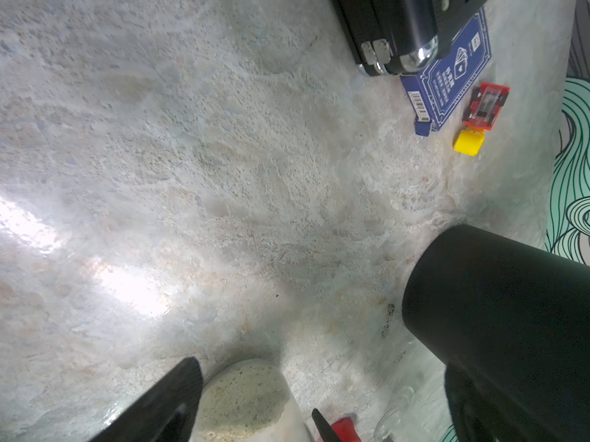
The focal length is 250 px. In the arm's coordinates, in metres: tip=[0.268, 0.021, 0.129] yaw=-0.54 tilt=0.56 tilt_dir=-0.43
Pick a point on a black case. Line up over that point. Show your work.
Black case: pixel (390, 27)
Spot straight below the gripper: (238, 237)
Gap right in the image: about 0.092 m
Gap up in the image: about 0.126 m
Image right, in the arm's axes = (cos(yaw), sin(yaw)) = (cos(-0.54), sin(-0.54)) = (0.858, -0.514)
Image up, in the arm's axes = (-sin(yaw), cos(yaw)) = (0.514, 0.858)
Move = gap right * image right + gap up * image up = 0.092 * (0.858, -0.514) + 0.126 * (0.514, 0.858) = (0.144, 0.061) m
New position = tip + move = (0.268, 0.021) + (0.144, 0.061) = (0.412, 0.082) m
Length of the move = sqrt(0.144^2 + 0.061^2) = 0.156 m
Lined up to begin with (within 0.02 m)? 0.156 >= 0.02, so no
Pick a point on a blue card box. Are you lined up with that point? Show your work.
Blue card box: pixel (446, 82)
Spot straight below the gripper: (238, 237)
Gap right in the image: about 0.190 m
Gap up in the image: about 0.106 m
Image right, in the arm's axes = (cos(yaw), sin(yaw)) = (cos(-0.54), sin(-0.54)) = (0.858, -0.514)
Image up, in the arm's axes = (-sin(yaw), cos(yaw)) = (0.514, 0.858)
Move = gap right * image right + gap up * image up = 0.190 * (0.858, -0.514) + 0.106 * (0.514, 0.858) = (0.218, -0.007) m
New position = tip + move = (0.268, 0.021) + (0.218, -0.007) = (0.486, 0.014) m
Length of the move = sqrt(0.218^2 + (-0.007)^2) = 0.218 m
Lined up (within 0.02 m)? 0.218 >= 0.02, so no
